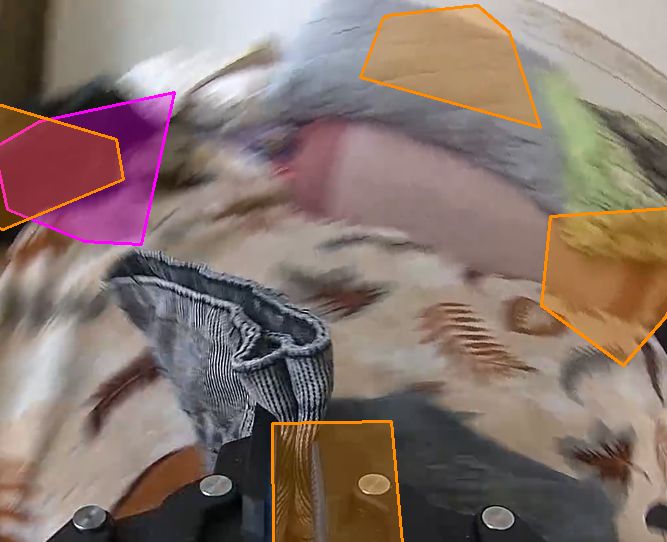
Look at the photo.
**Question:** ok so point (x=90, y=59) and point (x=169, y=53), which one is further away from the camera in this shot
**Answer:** Point (x=90, y=59) is further.

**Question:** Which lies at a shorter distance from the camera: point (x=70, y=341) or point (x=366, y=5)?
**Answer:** Going with point (x=70, y=341).

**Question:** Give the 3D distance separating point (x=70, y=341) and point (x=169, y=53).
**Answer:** Around 70.0 centimetres, point to point.

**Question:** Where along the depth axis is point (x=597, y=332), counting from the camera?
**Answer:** Point (x=597, y=332) sits about 58.6 centimetres away.

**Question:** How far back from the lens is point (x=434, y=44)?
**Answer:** About 66.3 centimetres from the camera.

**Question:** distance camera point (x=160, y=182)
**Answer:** 60.6 centimetres.

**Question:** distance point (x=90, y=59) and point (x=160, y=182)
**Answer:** It comes to 69.7 centimetres.

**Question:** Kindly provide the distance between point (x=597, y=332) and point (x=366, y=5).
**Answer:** About 74.2 centimetres.

